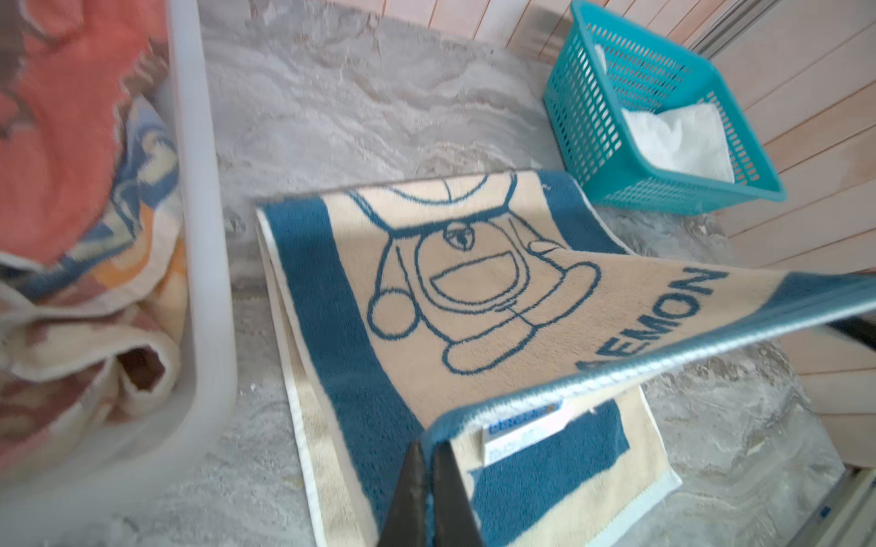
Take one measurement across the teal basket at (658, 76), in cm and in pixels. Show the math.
True size ≈ 37.9 cm
Edges: (547, 83), (784, 191)
Size in pixels = √((784 − 547)² + (191 − 83)²) = 260 px
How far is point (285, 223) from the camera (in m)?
0.255
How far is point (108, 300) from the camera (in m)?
0.177
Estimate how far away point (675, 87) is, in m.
0.539
